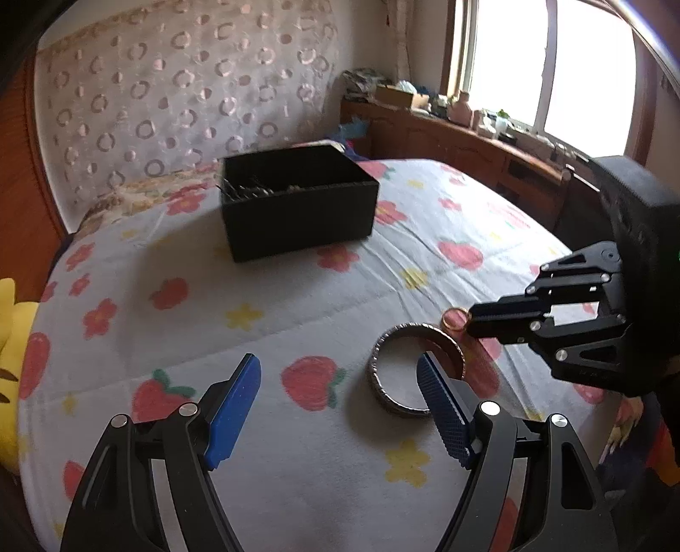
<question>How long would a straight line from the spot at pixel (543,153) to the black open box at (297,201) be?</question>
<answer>162.7 centimetres</answer>
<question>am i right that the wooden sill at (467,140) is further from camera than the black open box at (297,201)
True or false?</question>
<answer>true</answer>
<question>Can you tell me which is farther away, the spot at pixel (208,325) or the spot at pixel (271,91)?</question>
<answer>the spot at pixel (271,91)</answer>
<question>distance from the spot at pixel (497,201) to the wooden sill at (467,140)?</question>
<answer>111.3 centimetres</answer>
